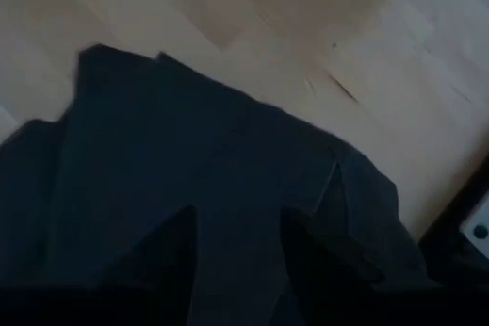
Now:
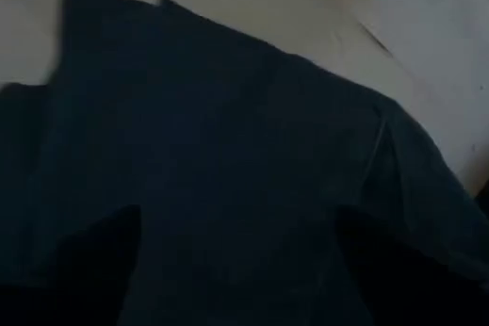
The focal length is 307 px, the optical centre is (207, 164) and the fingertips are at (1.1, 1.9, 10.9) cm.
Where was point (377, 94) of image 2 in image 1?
[332, 137]
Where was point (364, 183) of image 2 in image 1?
[316, 211]
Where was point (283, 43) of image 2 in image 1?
[260, 90]
